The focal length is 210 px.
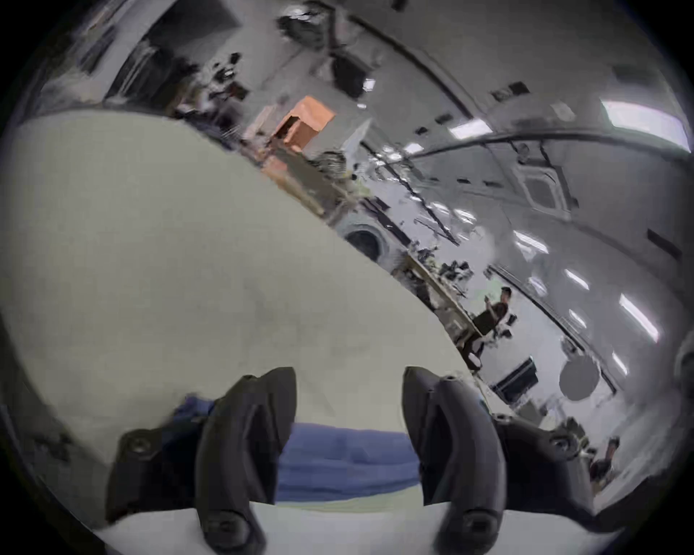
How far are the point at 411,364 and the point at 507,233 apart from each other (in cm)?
799.9

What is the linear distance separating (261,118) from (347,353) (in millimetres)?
6671

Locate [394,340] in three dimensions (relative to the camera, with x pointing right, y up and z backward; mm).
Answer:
(149, -195, -616)

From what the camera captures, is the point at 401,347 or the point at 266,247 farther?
the point at 401,347

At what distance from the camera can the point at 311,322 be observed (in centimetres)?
37.8

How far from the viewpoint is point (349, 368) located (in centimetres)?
36.0

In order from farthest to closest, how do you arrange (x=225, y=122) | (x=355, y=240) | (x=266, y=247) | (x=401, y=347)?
(x=225, y=122), (x=355, y=240), (x=401, y=347), (x=266, y=247)

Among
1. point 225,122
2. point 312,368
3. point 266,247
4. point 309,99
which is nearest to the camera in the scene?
point 312,368

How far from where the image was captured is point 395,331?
0.68 m

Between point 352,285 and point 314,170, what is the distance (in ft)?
4.05

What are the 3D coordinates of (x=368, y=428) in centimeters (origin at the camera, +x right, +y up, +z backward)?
(3.5, -24.6, -27.7)

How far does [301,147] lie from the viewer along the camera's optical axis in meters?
5.42

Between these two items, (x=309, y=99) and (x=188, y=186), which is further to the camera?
(x=309, y=99)

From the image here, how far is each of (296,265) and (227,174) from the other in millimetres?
405

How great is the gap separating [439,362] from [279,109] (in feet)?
23.18

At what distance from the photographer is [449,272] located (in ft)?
14.85

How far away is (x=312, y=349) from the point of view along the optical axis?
327 mm

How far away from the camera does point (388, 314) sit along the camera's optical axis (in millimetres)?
750

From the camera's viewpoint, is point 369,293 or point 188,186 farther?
point 369,293

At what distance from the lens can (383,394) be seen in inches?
14.71

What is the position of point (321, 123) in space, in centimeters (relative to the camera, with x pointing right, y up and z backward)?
(-78.3, 470.7, -508.9)

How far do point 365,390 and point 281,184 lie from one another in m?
1.76

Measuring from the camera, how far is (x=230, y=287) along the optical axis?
28.4 cm
